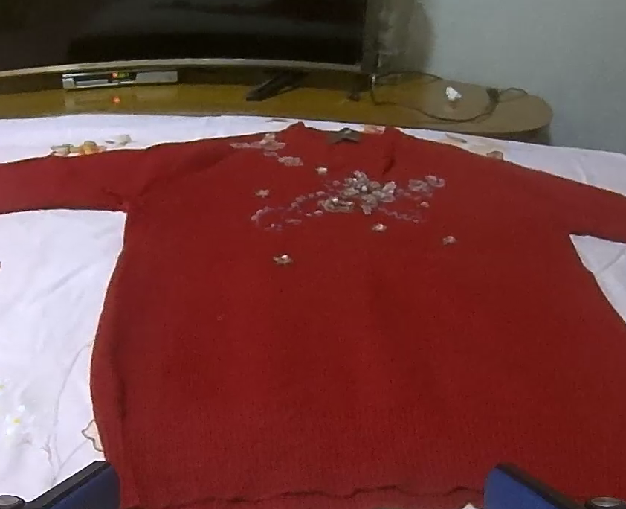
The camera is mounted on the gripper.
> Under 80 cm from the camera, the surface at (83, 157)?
Yes
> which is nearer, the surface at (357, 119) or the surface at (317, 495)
surface at (317, 495)
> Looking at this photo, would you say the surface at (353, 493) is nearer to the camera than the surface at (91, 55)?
Yes
